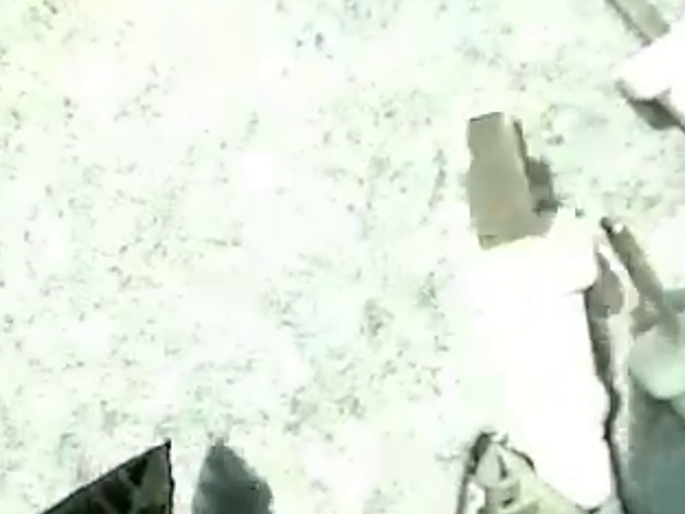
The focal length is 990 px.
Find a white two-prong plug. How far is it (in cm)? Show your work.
Position in the image: (534, 273)
Opposite edges: (517, 126), (557, 490)
Span in pixels = √((557 - 517)² + (490 - 126)²) = 366 px
Real span ≈ 4.1 cm
Depth = focal length × real span / span in pixels = 990 × 4.1 / 366 = 11.1 cm
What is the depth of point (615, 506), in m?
0.110
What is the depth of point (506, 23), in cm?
10.4
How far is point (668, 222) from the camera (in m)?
0.104
